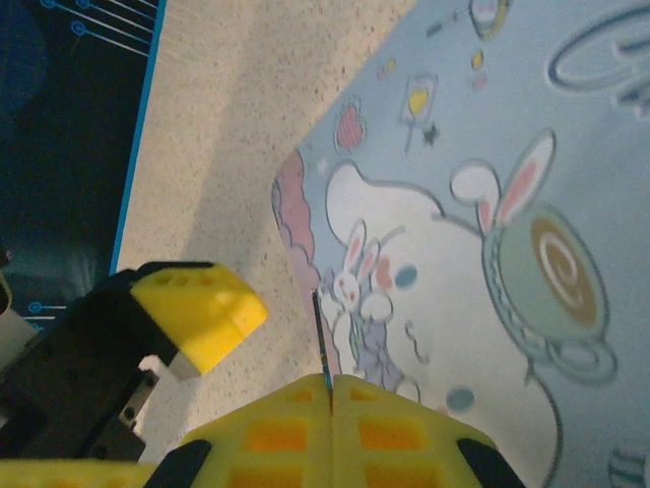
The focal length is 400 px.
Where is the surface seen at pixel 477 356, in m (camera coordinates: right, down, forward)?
(0.036, 0.026, 0.094)

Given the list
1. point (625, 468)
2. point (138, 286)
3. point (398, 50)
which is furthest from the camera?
point (138, 286)

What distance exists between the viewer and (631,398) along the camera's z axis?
7.2 cm

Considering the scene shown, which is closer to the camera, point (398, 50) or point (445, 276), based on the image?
point (445, 276)

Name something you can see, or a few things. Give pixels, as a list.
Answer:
- key (321, 336)

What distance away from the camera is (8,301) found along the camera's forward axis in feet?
0.49

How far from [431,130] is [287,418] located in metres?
0.08

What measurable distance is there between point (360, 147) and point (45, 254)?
670 mm

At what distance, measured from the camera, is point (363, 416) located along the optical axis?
71mm

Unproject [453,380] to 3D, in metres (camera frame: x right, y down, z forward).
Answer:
(0.032, 0.033, 0.099)

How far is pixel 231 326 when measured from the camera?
18.2 cm

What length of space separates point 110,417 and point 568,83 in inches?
8.23

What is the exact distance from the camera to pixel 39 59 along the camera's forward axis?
555 mm

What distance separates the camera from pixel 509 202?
0.09 meters

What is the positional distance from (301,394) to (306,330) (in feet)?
0.59

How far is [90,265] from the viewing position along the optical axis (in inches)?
26.30

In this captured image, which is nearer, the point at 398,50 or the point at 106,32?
the point at 398,50

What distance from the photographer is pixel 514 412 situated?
0.286ft
